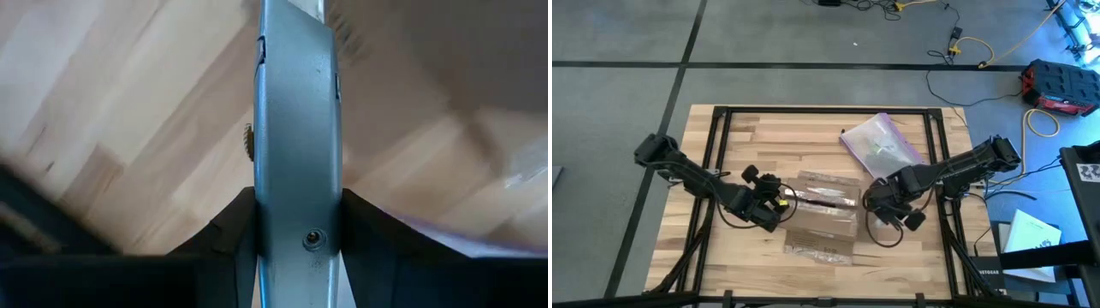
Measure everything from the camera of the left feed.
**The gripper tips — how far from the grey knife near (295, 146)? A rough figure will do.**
3 cm.

